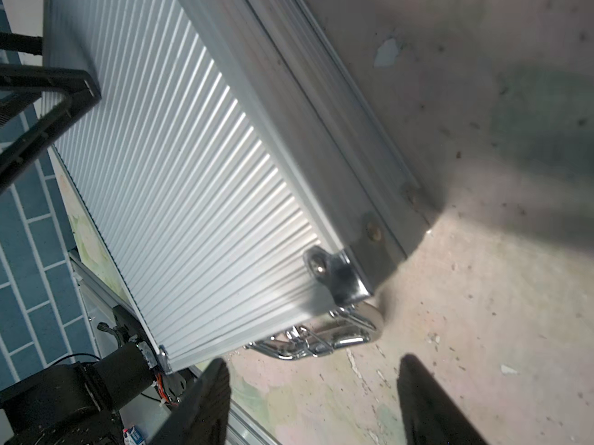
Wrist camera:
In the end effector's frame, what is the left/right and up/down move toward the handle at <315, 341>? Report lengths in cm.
Right by 0.7 cm, down by 8.3 cm.
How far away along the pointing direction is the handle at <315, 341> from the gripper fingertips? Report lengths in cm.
7.4 cm.
